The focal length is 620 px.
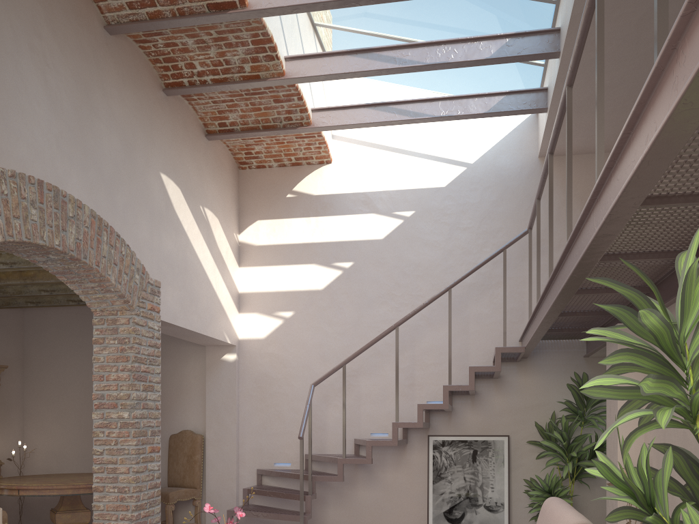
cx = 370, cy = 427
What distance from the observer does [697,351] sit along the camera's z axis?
70.2 inches

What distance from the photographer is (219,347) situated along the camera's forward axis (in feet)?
24.3

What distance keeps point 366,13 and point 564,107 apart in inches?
130

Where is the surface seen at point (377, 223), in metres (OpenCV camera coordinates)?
(0.09, -2.36, 7.17)

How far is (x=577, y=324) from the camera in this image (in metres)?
5.79

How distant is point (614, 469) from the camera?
2.05 metres

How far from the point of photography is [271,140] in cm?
692

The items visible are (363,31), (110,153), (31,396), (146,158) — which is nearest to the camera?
(110,153)

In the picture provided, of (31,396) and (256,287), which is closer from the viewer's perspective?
(256,287)

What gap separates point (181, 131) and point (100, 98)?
4.48 feet

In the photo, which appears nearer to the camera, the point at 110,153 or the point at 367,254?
the point at 110,153

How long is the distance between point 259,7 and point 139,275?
2250mm

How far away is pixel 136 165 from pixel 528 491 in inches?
190

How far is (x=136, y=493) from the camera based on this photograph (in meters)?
5.20

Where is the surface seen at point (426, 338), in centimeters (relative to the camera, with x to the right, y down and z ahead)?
(64, -102, 708)

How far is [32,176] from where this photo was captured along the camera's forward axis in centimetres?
397

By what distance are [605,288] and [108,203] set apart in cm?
377

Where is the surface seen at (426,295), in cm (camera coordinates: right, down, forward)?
(64, -151, 708)

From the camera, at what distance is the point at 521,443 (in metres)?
6.90

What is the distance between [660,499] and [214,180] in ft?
20.2

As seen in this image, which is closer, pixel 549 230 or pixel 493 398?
pixel 549 230

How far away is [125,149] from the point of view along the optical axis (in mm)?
5039

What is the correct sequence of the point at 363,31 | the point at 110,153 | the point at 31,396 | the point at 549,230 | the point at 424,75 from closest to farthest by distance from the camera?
the point at 549,230
the point at 110,153
the point at 363,31
the point at 424,75
the point at 31,396
